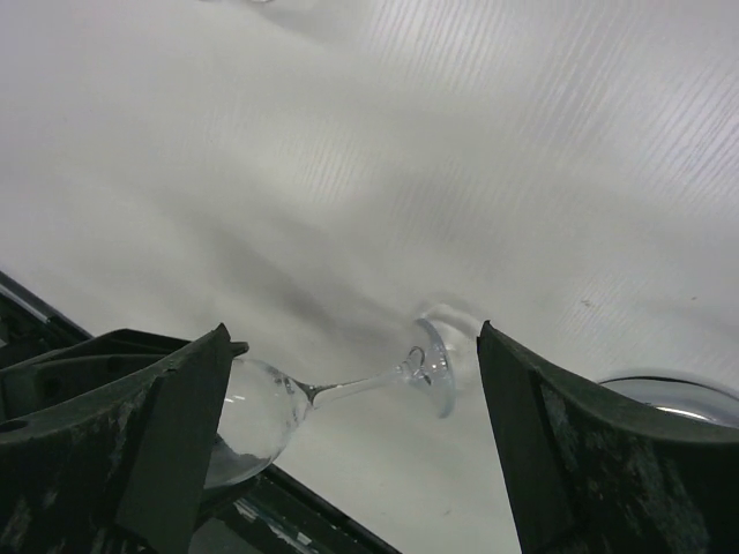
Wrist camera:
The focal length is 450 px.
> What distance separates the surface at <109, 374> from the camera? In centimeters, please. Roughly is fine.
22 cm
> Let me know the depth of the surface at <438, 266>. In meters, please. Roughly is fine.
0.31 m
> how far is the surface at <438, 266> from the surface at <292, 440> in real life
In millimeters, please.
246 mm
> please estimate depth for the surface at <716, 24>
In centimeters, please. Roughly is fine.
21 cm
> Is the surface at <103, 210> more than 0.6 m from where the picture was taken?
No
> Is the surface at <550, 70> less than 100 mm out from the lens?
No
